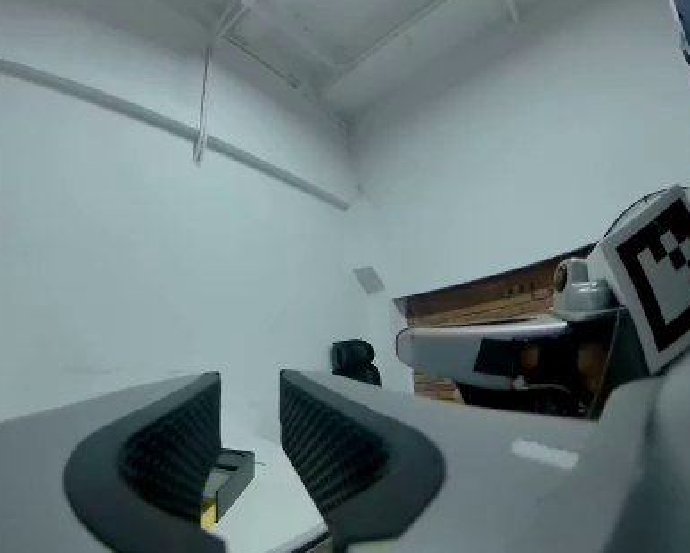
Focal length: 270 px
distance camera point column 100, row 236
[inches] 26.3 in
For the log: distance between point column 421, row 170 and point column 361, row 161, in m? 0.583 m
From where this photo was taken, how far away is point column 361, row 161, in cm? 234.7 cm
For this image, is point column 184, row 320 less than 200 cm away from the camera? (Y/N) Y
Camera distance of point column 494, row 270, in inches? 66.6 in
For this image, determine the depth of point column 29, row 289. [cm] 44.7 cm
